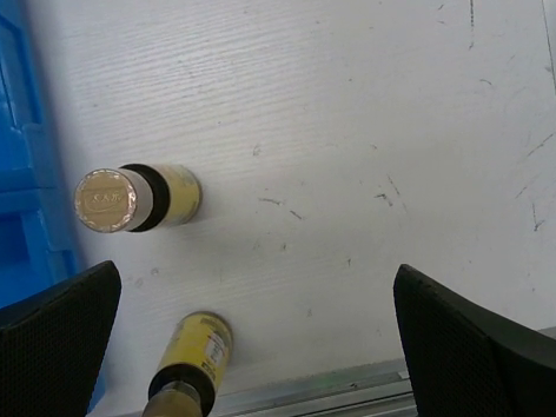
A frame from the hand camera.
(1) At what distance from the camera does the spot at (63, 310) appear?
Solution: Around 10.9 cm.
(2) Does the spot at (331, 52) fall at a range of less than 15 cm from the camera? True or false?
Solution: False.
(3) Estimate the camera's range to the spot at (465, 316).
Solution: Close to 9.9 cm.
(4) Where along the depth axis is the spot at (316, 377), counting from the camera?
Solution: I'd say 35.9 cm.
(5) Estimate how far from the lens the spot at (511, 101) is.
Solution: 35.2 cm or so.
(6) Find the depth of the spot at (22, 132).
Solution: Looks like 29.2 cm.
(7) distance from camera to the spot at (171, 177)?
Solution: I'd estimate 26.6 cm.
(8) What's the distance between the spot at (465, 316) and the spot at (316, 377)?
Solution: About 28.3 cm apart.
